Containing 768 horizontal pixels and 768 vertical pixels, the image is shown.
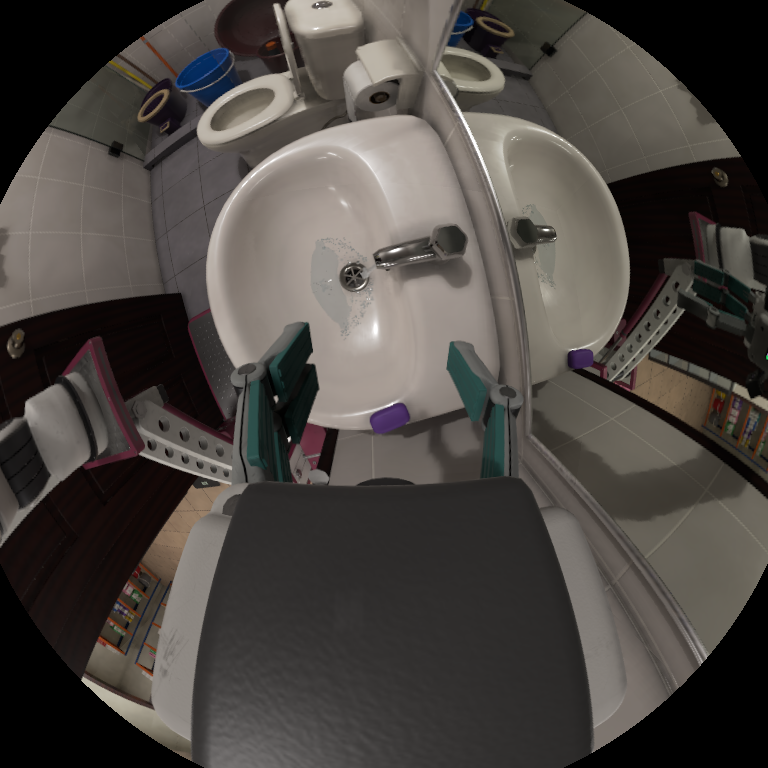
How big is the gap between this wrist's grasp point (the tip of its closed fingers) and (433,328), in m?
0.303

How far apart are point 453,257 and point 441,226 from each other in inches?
1.80

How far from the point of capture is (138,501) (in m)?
0.543

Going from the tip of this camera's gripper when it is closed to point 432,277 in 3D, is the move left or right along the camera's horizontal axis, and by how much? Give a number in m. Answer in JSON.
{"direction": "right", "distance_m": 0.080}

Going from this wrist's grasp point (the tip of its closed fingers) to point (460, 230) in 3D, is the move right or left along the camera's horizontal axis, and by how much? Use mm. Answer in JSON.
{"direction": "right", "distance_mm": 103}

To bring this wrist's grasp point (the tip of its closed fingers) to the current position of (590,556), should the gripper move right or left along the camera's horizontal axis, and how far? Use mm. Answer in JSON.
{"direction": "right", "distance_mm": 40}

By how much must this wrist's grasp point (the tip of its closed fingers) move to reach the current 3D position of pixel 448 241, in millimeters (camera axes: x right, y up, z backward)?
(86, 178, -158)

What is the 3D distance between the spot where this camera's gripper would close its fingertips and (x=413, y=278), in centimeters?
30.1

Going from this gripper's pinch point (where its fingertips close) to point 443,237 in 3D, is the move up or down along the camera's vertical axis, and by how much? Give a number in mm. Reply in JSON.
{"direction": "up", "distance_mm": 183}

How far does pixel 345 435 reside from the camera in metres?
0.750

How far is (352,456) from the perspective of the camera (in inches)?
25.03

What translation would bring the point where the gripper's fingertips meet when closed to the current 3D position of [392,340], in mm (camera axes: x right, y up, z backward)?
(18, 79, -377)

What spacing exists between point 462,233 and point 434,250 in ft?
0.151

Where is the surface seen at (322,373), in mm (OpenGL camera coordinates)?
(-124, 21, -506)

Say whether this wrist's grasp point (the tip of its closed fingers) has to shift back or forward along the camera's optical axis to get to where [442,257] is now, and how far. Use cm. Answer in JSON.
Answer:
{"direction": "forward", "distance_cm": 17.7}

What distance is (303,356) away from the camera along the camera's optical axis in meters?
0.125

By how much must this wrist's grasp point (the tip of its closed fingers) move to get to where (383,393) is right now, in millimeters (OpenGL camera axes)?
(0, -26, -341)

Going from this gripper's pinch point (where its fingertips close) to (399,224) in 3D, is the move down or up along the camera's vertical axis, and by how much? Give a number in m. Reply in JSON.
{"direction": "up", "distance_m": 0.245}

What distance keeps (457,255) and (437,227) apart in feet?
0.153

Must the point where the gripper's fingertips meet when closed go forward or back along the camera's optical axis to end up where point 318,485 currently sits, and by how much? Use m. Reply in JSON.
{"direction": "back", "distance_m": 0.109}
